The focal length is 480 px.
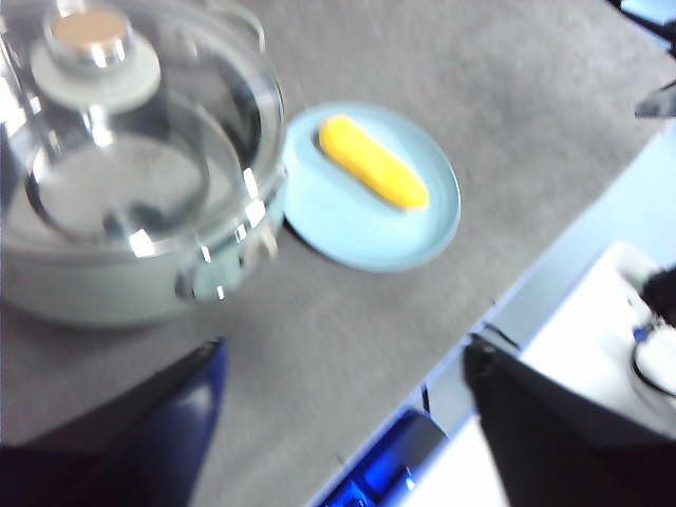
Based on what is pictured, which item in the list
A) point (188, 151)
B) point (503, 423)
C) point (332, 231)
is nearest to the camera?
point (503, 423)

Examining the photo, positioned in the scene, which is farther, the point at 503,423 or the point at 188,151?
the point at 188,151

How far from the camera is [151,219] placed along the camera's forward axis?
406 millimetres

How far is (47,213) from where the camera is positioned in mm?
379

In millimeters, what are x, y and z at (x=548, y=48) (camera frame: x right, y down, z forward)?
(293, -298, 697)

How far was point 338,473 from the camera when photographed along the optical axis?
38.1 cm

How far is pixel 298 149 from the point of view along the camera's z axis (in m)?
0.499

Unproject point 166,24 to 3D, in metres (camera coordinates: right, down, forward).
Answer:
(-0.142, -0.181, 0.381)

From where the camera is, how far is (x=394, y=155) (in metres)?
0.528

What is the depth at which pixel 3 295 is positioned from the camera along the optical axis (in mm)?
335

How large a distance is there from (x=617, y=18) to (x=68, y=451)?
0.954 meters

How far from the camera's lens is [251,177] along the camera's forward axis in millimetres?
328

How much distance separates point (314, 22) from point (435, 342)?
1.373 feet

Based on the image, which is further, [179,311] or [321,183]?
[321,183]

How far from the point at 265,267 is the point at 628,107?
57.6 centimetres

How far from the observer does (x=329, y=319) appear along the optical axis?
43.3cm

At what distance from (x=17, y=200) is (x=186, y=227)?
17.5cm

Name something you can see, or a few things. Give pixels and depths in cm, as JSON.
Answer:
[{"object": "steamer", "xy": [107, 279], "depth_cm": 28.9}]
